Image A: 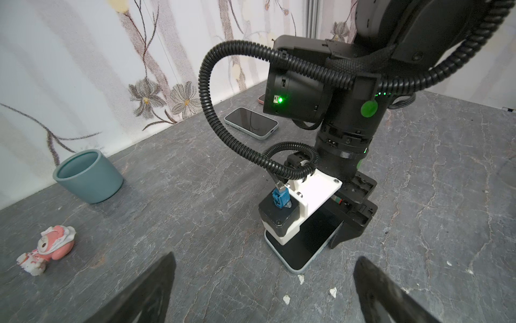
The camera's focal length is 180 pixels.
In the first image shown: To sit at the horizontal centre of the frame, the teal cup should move right.
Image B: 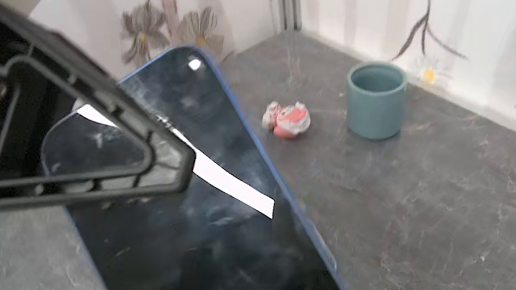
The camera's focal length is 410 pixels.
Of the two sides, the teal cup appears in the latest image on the right.
